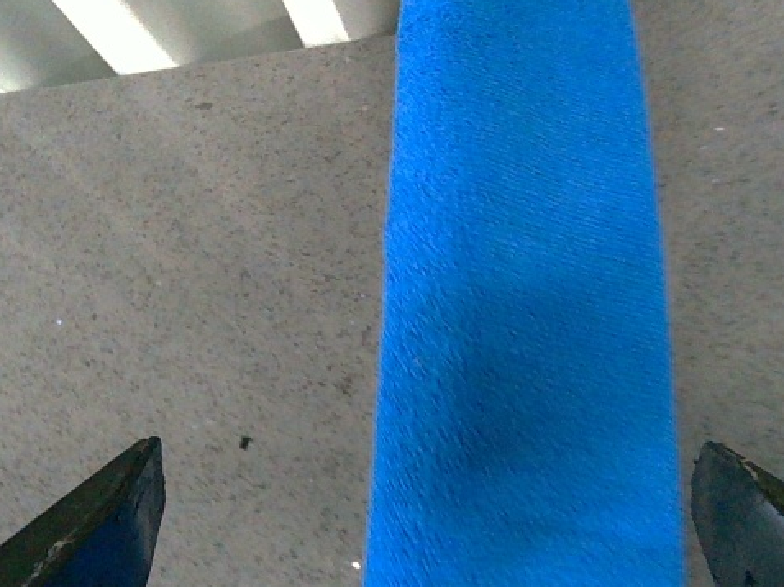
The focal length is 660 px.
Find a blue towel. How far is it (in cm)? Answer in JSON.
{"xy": [524, 581], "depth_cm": 16.8}
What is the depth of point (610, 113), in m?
0.233
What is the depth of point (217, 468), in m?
0.368
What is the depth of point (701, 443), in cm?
31.0
